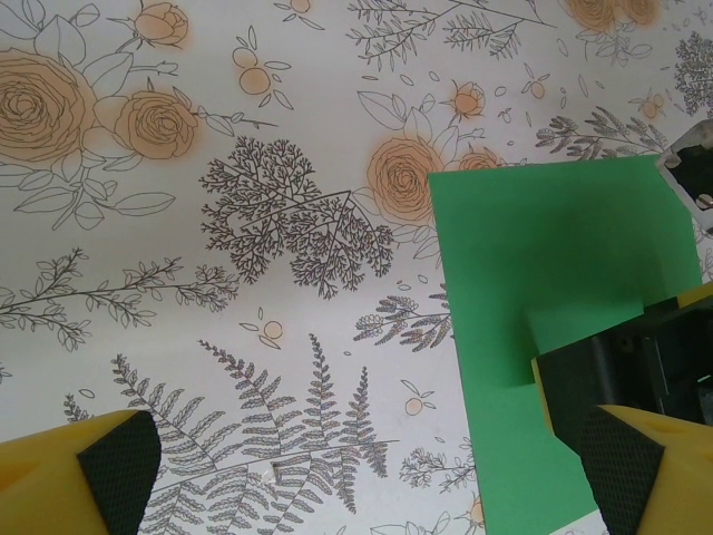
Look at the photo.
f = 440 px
Estimate the real-world distance between the spot at column 555, row 60 and the spot at column 528, row 425.
around 19.8 cm
Which has more distance from the camera: the spot at column 682, row 431 or the spot at column 390, row 497?
the spot at column 390, row 497
how far is the spot at column 390, row 497 from the spot at column 682, row 431 in real life
around 14.3 cm
camera to the spot at column 555, row 60 distance pls
around 24.0 cm
i need the depth for the spot at column 267, row 437
around 17.3 cm
Looking at this photo, what's the depth of the spot at column 528, row 425?
around 22.0 cm
